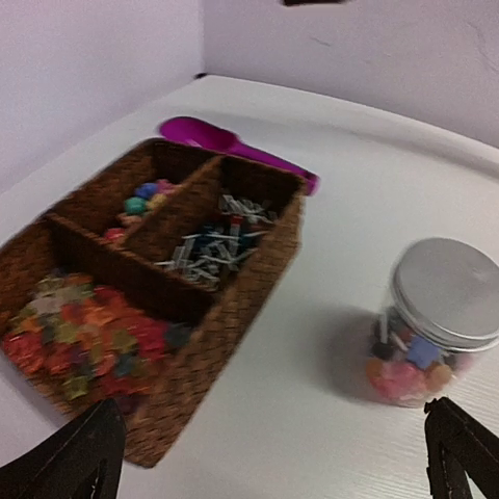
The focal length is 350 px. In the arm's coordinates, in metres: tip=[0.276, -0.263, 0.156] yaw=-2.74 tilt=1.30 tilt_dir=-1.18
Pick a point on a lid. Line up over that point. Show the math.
Lid: pixel (450, 290)
Spot straight below the gripper: (262, 496)
Gap right in the image ≈ 0.109 m
Gap up in the image ≈ 0.093 m
Image right, in the arm's axes = (cos(yaw), sin(yaw)) = (cos(-2.74), sin(-2.74)) = (-0.920, -0.391)
Image up, in the arm's axes = (-sin(yaw), cos(yaw)) = (0.391, -0.920)
Move = gap right · image right + gap up · image up = 0.109 · (-0.920, -0.391) + 0.093 · (0.391, -0.920) = (-0.064, -0.128) m
Target = tip + move = (0.276, -0.263) + (-0.064, -0.128) = (0.212, -0.391) m
Length of the move = √((-0.064)² + (-0.128)²) = 0.143 m
Lined up already (within 0.02 m)? 0.143 ≥ 0.02, so no
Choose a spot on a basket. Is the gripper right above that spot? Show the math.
Basket: pixel (64, 238)
Spot straight below the gripper: (262, 496)
Gap right in the image ≈ -0.181 m
Gap up in the image ≈ 0.173 m
Image right, in the arm's axes = (cos(yaw), sin(yaw)) = (cos(-2.74), sin(-2.74)) = (-0.920, -0.391)
Image up, in the arm's axes = (-sin(yaw), cos(yaw)) = (0.391, -0.920)
Move = gap right · image right + gap up · image up = -0.181 · (-0.920, -0.391) + 0.173 · (0.391, -0.920) = (0.234, -0.088) m
Target = tip + move = (0.276, -0.263) + (0.234, -0.088) = (0.510, -0.351) m
Length of the move = √(0.234² + (-0.088)²) = 0.250 m
Lined up (within 0.02 m)? 0.250 ≥ 0.02, so no
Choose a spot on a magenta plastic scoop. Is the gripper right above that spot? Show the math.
Magenta plastic scoop: pixel (189, 130)
Spot straight below the gripper: (262, 496)
Gap right in the image ≈ -0.112 m
Gap up in the image ≈ 0.407 m
Image right, in the arm's axes = (cos(yaw), sin(yaw)) = (cos(-2.74), sin(-2.74)) = (-0.920, -0.391)
Image up, in the arm's axes = (-sin(yaw), cos(yaw)) = (0.391, -0.920)
Move = gap right · image right + gap up · image up = -0.112 · (-0.920, -0.391) + 0.407 · (0.391, -0.920) = (0.262, -0.331) m
Target = tip + move = (0.276, -0.263) + (0.262, -0.331) = (0.538, -0.594) m
Length of the move = √(0.262² + (-0.331)²) = 0.422 m
Lined up (within 0.02 m)? 0.422 ≥ 0.02, so no
